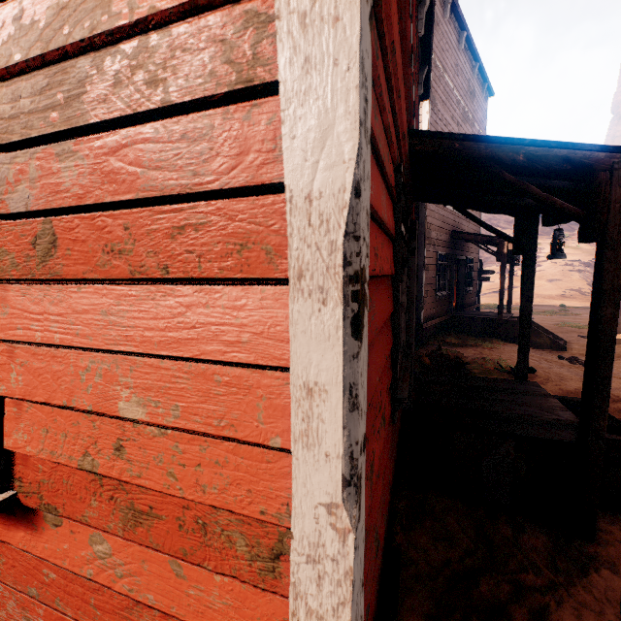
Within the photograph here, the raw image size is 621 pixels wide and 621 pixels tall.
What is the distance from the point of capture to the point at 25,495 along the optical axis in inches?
46.5

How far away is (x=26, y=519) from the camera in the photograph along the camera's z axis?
1216 mm

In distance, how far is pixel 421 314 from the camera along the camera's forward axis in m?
9.89

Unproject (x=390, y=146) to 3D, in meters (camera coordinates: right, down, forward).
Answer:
(0.40, -0.81, 1.54)

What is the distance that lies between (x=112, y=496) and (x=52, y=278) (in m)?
0.74

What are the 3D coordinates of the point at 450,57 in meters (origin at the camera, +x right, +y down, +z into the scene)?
(4.73, -8.52, 10.47)

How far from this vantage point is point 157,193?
2.68 ft

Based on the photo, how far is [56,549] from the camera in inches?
45.6

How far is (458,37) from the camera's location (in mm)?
10945

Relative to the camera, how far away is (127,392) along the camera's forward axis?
947 mm

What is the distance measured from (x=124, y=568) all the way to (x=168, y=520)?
31 centimetres

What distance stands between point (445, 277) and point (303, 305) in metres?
12.3

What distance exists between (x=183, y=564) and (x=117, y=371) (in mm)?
635

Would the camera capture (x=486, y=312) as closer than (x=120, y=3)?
No

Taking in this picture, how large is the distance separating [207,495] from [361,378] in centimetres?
56

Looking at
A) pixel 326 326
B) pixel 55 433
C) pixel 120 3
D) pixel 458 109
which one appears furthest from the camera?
pixel 458 109

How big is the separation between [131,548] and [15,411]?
67 cm

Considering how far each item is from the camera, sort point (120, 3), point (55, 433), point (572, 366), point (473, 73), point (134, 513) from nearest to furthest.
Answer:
point (120, 3) → point (134, 513) → point (55, 433) → point (572, 366) → point (473, 73)

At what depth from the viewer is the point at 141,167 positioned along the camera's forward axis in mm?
834

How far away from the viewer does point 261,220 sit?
2.43ft

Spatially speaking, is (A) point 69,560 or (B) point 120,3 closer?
(B) point 120,3

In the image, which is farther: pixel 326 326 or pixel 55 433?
pixel 55 433

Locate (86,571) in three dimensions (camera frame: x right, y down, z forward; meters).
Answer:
(-0.80, 0.93, 1.11)
